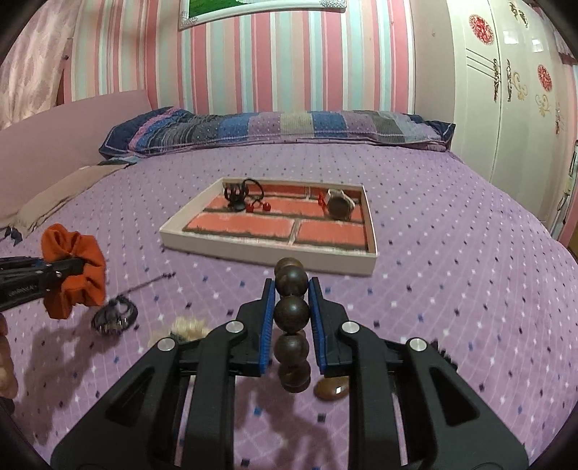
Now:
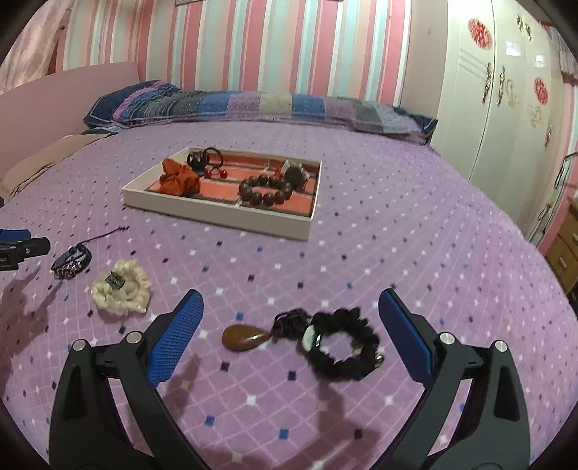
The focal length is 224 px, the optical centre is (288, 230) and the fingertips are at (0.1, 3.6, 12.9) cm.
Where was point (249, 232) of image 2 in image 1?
[312, 272]
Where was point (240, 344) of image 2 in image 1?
[333, 394]
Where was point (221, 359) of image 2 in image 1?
[316, 412]
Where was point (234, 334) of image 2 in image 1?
[326, 386]
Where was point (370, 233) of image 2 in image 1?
[425, 259]
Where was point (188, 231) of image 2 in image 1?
[246, 276]
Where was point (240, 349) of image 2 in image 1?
[333, 398]
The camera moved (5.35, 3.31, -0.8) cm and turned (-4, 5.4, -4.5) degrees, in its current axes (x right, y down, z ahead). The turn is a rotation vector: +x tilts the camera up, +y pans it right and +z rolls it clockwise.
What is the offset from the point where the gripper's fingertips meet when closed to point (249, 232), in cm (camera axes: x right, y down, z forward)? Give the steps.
Match in image 1: (312, 272)
Lens distortion: small
With the camera's turn undone = (312, 272) rotated by (4, -5.4, 4.5) degrees = (288, 257)
Disparity in x = 288 - 249 = 39 px
Pixels from centre = 288 - 288 = 0 px
Depth = (focal length * move right - pixels from centre * move ahead) / disparity = (224 * 5.35 - 0 * (-0.8)) / 39 = (1198.4 - 0) / 39 = 1198.4 / 39 = 30.7 cm
Right of the camera = (x - centre x) * depth / focal length = (249 - 288) * 30.7 / 224 = -5.3 cm
Down from the camera = (y - centre y) * depth / focal length = (232 - 230) * 30.7 / 224 = 0.3 cm
Offset = (right, down, depth) - fingertips = (-5.3, 0.3, 30.7) - (0.1, 3.6, 12.9) = (-5.4, -3.3, 17.8) cm
If I closed now, would that point be between the fingertips? no
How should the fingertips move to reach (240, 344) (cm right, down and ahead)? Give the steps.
Match in image 1: (333, 394)
Lens distortion: too large to triangulate
Depth by eye: about 16.2 cm
Right of the camera: about -3.9 cm
Down from the camera: about 9.2 cm
Offset = (right, down, depth) - fingertips = (-3.9, 9.2, 16.2) - (0.1, 3.6, 12.9) = (-4.0, 5.6, 3.3) cm
If I closed now, would that point be between the fingertips? no
